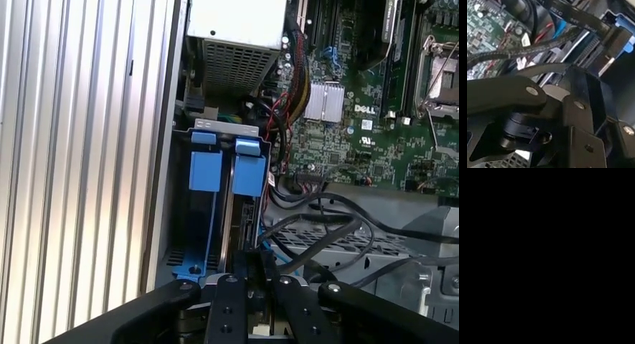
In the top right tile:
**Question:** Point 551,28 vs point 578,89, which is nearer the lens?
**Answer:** point 578,89

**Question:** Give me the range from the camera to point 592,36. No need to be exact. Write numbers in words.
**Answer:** seven inches

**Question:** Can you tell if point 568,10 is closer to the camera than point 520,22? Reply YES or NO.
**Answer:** YES

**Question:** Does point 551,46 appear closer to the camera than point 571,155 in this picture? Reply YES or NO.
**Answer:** NO

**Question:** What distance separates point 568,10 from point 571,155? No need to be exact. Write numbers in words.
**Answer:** three inches

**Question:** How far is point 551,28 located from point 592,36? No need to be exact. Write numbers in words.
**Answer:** three inches

